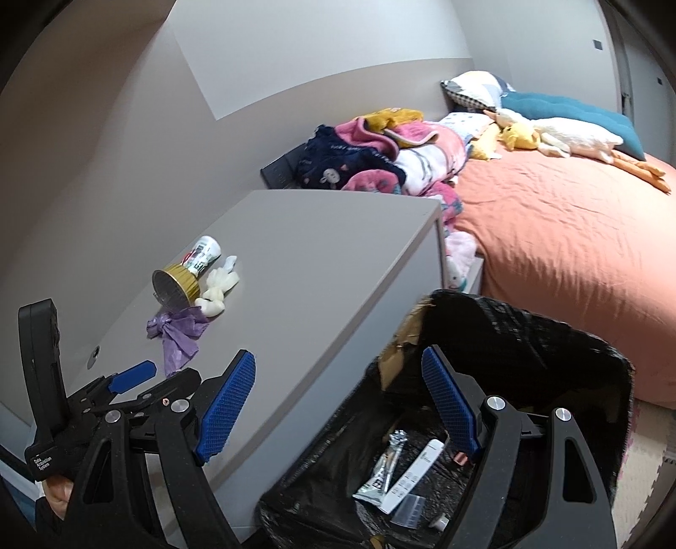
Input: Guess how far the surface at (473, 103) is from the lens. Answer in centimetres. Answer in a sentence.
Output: The camera is separated from the surface at (473, 103) by 115.4 centimetres.
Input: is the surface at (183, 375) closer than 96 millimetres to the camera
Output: no
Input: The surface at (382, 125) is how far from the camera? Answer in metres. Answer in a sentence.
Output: Seen from the camera, the surface at (382, 125) lies at a depth of 0.631 metres.
